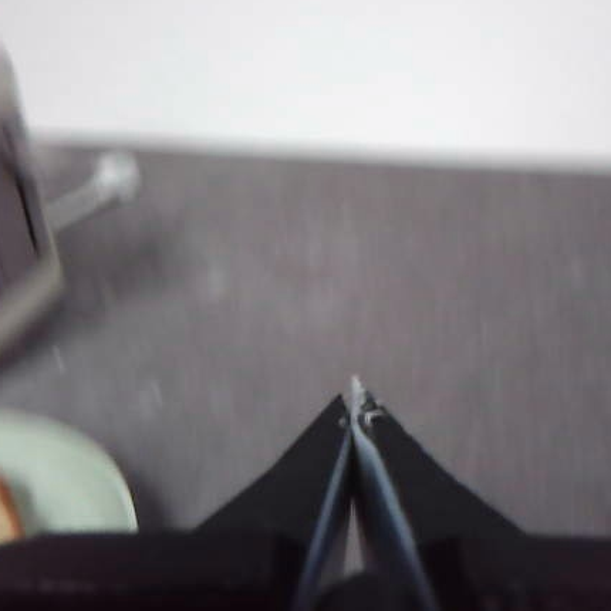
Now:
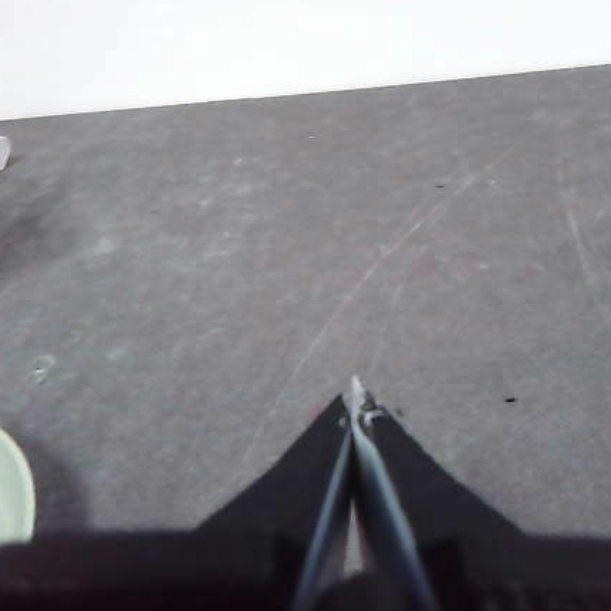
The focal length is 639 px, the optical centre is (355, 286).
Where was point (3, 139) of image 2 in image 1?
[133, 170]
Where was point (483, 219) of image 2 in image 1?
[592, 310]
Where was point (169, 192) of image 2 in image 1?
[279, 239]
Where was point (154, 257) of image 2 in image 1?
[259, 303]
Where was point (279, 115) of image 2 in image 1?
[389, 174]
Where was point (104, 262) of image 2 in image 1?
[212, 300]
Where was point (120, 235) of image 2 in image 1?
[229, 275]
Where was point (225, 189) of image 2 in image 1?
[332, 243]
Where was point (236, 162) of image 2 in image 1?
[345, 217]
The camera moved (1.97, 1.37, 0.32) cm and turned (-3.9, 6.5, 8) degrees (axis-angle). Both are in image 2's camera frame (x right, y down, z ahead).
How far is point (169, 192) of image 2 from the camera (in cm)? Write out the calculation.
In image 1: (279, 239)
Lens distortion: small
Corrected for the turn = (279, 239) rotated by (3.9, -6.5, -8) degrees = (194, 210)
Parallax in x = 194 - 169 = 25 px
Pixels from centre = 194 - 355 = -161 px
Depth = (focal length * move right - pixels from centre * move ahead) / parallax = (639 * 1.97 - (-161) * 0.32) / 25 = (1258.83 - (-51.52)) / 25 = 1310.35 / 25 = 52.4 cm
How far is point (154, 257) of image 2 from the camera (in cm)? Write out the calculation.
In image 1: (259, 303)
Lens distortion: small
Corrected for the turn = (259, 303) rotated by (3.9, -6.5, -8) degrees = (184, 278)
Parallax in x = 184 - 154 = 30 px
Pixels from centre = 184 - 355 = -171 px
Depth = (focal length * move right - pixels from centre * move ahead) / parallax = (639 * 1.97 - (-171) * 0.32) / 30 = (1258.83 - (-54.72)) / 30 = 1313.55 / 30 = 43.8 cm
